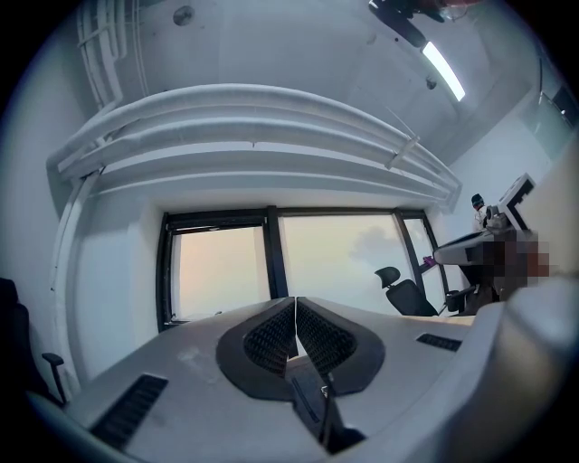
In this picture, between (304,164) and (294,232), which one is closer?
(304,164)

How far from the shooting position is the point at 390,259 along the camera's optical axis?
1301 mm

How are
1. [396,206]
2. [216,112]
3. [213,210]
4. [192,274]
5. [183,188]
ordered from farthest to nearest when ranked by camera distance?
[396,206]
[213,210]
[192,274]
[183,188]
[216,112]

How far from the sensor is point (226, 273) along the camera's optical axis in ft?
3.03

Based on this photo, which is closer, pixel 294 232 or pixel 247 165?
pixel 247 165

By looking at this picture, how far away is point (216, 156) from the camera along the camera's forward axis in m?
0.79

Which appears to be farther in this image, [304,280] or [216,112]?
[304,280]

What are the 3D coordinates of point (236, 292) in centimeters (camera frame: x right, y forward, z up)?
(-39.4, 89.7, -43.8)

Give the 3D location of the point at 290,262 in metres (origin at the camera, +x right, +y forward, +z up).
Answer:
(-0.005, 1.048, -0.242)

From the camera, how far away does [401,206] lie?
1.55m

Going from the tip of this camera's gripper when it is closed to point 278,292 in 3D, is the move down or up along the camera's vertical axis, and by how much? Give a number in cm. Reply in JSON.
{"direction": "down", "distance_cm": 35.5}

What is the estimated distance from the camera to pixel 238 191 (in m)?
0.85

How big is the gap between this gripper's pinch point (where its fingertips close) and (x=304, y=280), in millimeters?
966

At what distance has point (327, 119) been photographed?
2.225 ft

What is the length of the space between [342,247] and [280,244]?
58.7cm

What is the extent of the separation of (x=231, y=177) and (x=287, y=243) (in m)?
0.65

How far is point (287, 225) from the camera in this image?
45.70 inches

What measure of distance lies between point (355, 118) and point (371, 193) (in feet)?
2.23

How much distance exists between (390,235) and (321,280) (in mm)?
1083

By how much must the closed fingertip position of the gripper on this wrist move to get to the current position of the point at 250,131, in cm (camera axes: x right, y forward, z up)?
(-24.0, 53.9, 61.6)

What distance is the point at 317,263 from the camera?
109.2 cm

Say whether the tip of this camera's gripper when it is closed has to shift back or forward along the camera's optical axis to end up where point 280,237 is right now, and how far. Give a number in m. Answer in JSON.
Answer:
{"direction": "forward", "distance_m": 0.914}

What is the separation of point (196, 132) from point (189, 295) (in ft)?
3.46

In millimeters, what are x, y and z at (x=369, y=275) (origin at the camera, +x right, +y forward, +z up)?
(736, 1160, -413)

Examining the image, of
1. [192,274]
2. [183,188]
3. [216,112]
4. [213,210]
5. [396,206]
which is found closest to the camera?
[216,112]

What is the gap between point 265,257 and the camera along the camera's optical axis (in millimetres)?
996
